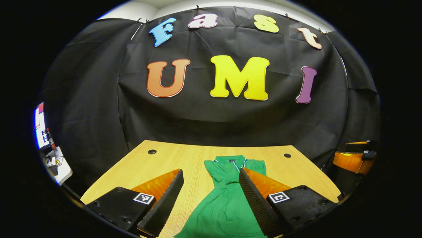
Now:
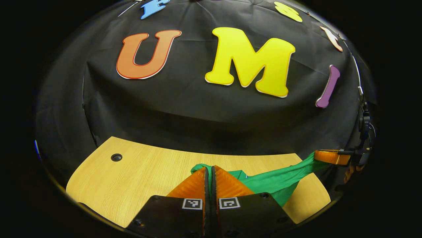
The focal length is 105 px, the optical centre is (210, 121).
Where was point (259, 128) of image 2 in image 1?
[252, 124]
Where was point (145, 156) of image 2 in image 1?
[173, 149]
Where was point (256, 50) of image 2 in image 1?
[240, 70]
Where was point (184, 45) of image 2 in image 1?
[193, 71]
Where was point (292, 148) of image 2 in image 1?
[287, 140]
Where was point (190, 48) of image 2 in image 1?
[198, 74]
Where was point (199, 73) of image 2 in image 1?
[206, 90]
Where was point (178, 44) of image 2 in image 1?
[189, 71]
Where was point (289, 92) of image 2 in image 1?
[269, 96]
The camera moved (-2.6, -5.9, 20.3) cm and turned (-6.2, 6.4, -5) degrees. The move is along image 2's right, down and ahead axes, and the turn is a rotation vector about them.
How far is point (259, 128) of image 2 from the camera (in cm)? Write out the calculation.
Match in image 1: (252, 124)
Lens distortion: small
With the camera's turn undone = (252, 124) rotated by (6.2, -6.4, 5) degrees = (239, 116)
Parallax in x = 239 − 259 = -20 px
Pixels from centre = 239 − 210 = 29 px
Depth = (focal length × move right − pixels from centre × move ahead) ÷ parallax = (105 × (-2.6) − 29 × 20.3) ÷ (-20) = (-273 − 588.7) ÷ (-20) = -861.7 ÷ (-20) = 43.1 cm
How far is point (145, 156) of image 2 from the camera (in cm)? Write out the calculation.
Match in image 1: (173, 149)
Lens distortion: too large to triangulate
Depth by eye ≈ 35.1 cm
